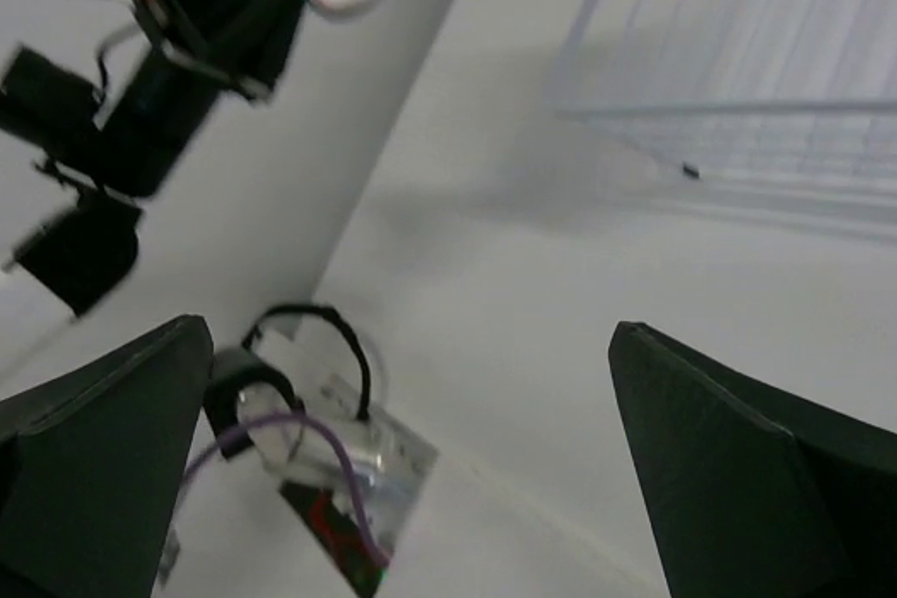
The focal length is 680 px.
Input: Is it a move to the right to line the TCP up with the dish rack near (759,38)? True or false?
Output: True
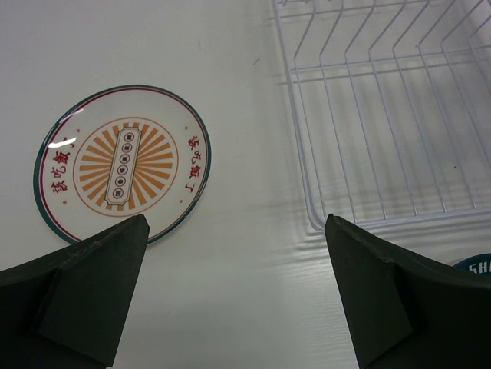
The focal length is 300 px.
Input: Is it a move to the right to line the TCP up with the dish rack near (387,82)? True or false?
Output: True
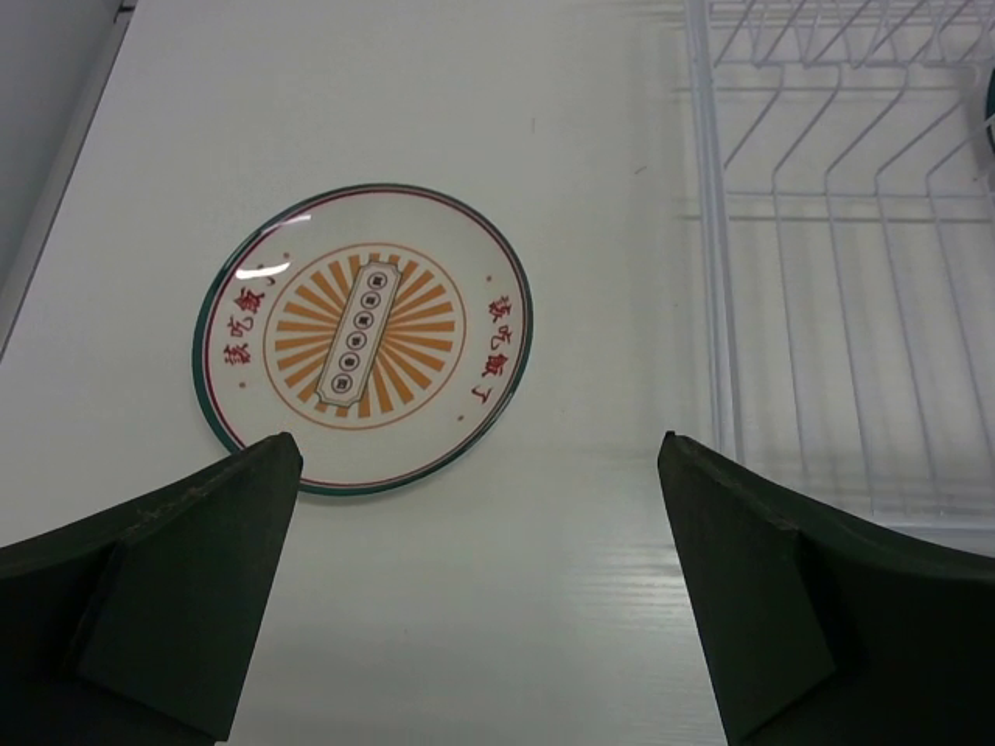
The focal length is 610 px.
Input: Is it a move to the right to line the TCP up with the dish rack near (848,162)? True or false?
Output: True
